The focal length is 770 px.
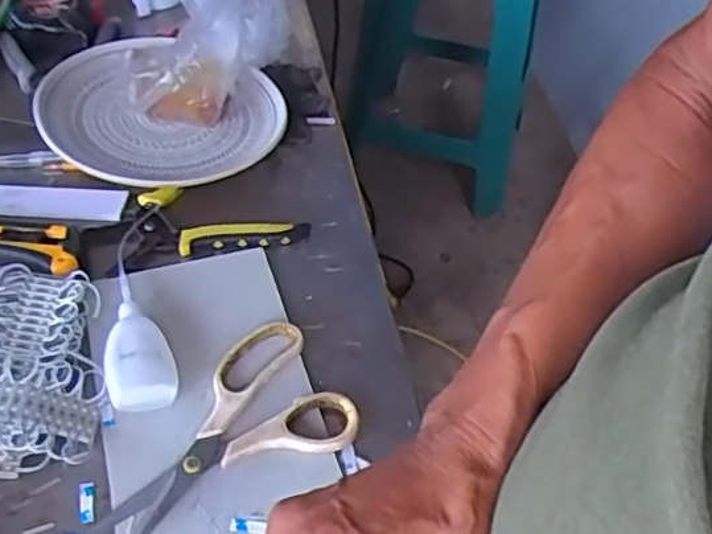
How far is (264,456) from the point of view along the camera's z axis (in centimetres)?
47.8

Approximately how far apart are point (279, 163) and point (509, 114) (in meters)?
1.14

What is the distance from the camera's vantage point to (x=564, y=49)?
5.952 ft

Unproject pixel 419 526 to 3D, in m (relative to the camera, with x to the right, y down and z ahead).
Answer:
(0.023, 0.096, 0.287)

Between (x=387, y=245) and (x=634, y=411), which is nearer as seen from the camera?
(x=634, y=411)

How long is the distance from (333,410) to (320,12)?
109.1cm

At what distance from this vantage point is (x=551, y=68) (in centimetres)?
181.4

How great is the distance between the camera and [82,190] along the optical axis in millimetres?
622

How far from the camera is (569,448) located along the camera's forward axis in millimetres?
264

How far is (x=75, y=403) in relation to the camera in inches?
18.83

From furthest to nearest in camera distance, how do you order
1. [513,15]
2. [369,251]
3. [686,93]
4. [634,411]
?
[513,15], [369,251], [686,93], [634,411]

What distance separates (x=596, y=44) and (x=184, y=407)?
1609mm

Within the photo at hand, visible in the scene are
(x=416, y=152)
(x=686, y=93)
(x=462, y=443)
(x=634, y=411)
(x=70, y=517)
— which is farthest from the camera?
(x=416, y=152)

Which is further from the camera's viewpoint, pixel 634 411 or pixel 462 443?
pixel 462 443

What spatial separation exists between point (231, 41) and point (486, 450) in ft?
1.51

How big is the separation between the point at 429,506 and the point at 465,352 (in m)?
1.18

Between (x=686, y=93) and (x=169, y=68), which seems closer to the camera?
(x=686, y=93)

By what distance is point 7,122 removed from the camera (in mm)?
655

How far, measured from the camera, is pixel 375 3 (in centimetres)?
156.9

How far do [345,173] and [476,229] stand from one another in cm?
101.9

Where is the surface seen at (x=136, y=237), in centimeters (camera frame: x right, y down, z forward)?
(-17.1, -2.3, 59.2)

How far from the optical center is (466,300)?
1.58 metres

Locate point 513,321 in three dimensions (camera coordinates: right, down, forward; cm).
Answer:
(6.9, 2.4, 34.4)
